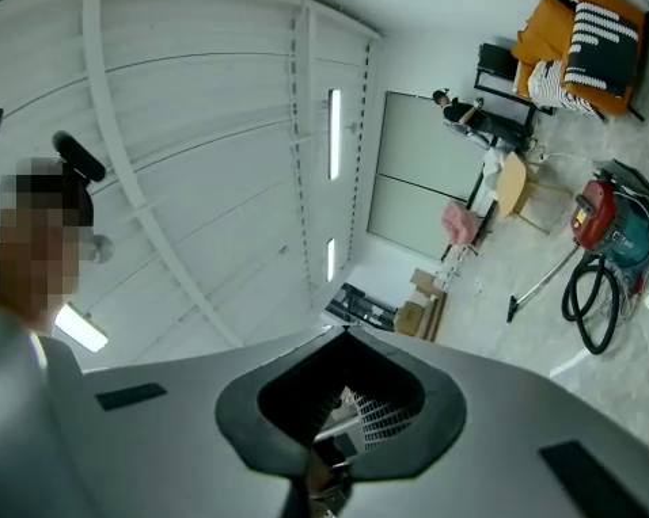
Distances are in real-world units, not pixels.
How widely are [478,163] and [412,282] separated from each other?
3.540 meters

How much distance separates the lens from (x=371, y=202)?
15.842ft

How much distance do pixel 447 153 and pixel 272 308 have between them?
14.125 ft

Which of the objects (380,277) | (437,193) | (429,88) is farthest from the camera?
(380,277)

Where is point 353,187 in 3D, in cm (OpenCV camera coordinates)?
(64.6, -159.7, 438.6)

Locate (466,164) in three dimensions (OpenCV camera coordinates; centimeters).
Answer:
(264.5, -171.0, 304.4)

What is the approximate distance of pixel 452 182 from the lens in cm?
341.5

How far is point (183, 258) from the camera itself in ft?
6.001

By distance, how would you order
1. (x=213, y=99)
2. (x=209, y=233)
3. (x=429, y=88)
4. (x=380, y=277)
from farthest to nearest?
(x=380, y=277) → (x=429, y=88) → (x=209, y=233) → (x=213, y=99)

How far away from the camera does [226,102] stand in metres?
1.414

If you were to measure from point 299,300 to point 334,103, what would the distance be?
3.656 metres

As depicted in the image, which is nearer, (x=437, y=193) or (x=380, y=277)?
(x=437, y=193)

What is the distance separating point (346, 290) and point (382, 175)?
454.9 centimetres

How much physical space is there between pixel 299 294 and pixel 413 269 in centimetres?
310.0

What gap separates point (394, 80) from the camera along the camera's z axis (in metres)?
2.640

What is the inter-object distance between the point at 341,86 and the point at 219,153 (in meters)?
2.199

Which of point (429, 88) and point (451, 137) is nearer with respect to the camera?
point (429, 88)

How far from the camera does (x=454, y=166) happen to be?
10.522 ft

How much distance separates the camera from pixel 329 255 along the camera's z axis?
389.4 centimetres

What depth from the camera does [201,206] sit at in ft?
5.779

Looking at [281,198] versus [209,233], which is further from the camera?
[281,198]

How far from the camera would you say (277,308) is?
374.8 cm

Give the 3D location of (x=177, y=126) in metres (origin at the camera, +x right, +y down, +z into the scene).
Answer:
(-1.170, -0.969, 1.220)
